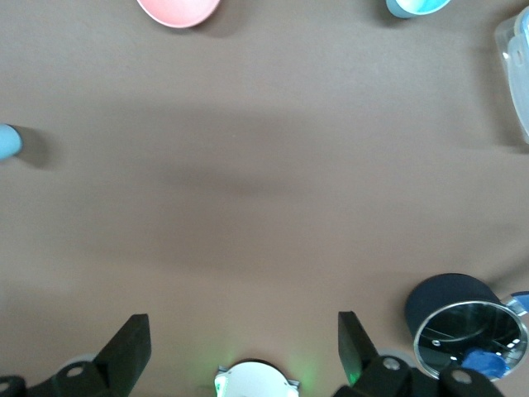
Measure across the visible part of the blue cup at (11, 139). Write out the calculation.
Physical size ≈ 5.2 cm
Opposite edges: (11, 126), (11, 155)
Size in the image = 155 - 126 = 29 px
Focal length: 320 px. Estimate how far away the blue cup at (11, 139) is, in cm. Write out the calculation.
Depth = focal length × physical size / size in the image = 320 × 5.2 / 29 = 57.4 cm
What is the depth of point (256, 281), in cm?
62.8
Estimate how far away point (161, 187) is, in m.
0.585
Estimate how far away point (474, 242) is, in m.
0.544
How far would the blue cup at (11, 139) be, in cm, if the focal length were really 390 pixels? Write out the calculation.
Depth = focal length × physical size / size in the image = 390 × 5.2 / 29 = 69.9 cm
